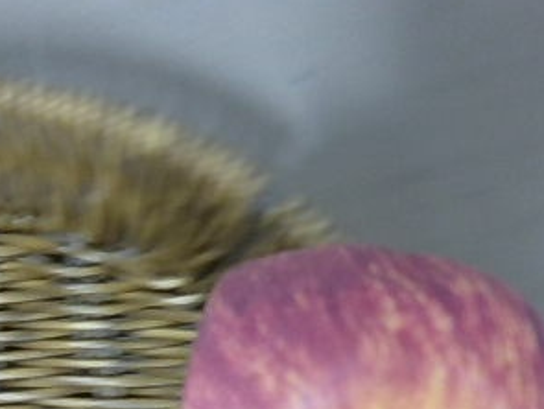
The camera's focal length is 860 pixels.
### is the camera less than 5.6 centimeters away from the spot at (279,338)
nope

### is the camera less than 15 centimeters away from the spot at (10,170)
nope

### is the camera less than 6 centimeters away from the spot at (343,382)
nope

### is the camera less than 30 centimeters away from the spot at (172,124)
yep

